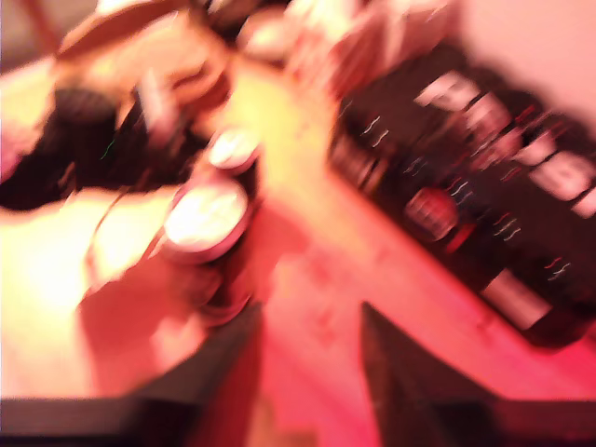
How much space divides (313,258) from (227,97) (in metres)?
0.347

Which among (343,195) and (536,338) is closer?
(536,338)

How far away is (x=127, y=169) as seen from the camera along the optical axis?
1.461 feet

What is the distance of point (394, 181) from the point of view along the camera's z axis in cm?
52.8

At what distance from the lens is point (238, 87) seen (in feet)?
2.444

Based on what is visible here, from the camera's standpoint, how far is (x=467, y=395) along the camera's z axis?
7.9cm

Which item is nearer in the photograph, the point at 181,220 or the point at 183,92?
the point at 181,220

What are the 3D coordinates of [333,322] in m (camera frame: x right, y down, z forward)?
(0.036, 0.117, 0.510)

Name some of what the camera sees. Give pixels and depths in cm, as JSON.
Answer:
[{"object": "column", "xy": [207, 224], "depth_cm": 31.1}]

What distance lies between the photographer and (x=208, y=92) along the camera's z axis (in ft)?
2.265

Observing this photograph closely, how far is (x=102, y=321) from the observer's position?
49.2cm

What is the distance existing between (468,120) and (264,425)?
442 mm

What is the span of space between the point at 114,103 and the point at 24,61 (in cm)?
48.6

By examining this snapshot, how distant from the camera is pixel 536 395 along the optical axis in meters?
0.476

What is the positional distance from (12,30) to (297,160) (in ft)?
2.097

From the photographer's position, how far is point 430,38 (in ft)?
2.212

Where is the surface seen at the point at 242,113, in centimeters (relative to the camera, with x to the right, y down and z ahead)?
(-10.4, -18.9, 70.8)
